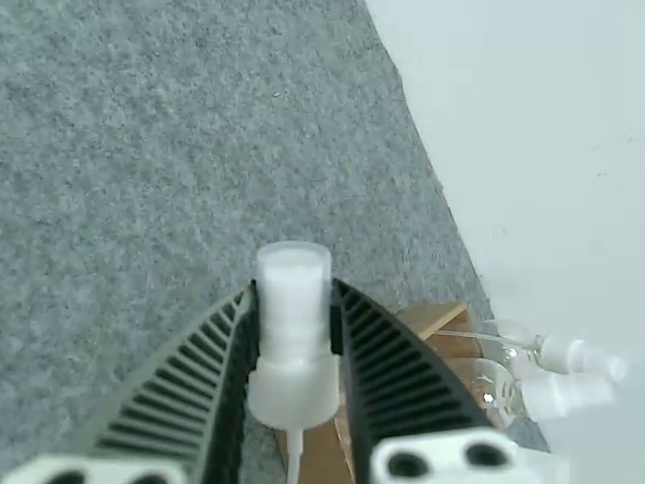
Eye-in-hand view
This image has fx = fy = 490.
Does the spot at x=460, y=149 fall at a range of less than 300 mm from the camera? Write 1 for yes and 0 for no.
0

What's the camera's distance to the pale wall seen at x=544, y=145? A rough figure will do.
486 mm

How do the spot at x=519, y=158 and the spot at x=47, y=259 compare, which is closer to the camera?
The spot at x=47, y=259

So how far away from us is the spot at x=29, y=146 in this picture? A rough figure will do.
226 mm

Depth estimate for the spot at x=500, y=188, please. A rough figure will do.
527 mm

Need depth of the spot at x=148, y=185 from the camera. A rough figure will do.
269 mm

